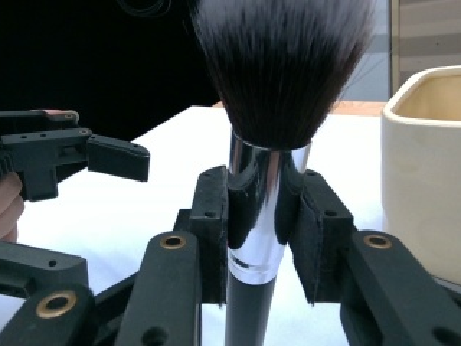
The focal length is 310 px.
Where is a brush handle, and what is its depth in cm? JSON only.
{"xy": [249, 297], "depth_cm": 9.6}
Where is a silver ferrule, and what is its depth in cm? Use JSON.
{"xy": [264, 169], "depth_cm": 7.8}
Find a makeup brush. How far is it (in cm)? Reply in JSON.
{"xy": [284, 46], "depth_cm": 6.0}
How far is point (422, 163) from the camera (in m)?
0.156
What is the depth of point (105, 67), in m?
1.239
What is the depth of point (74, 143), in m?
0.193
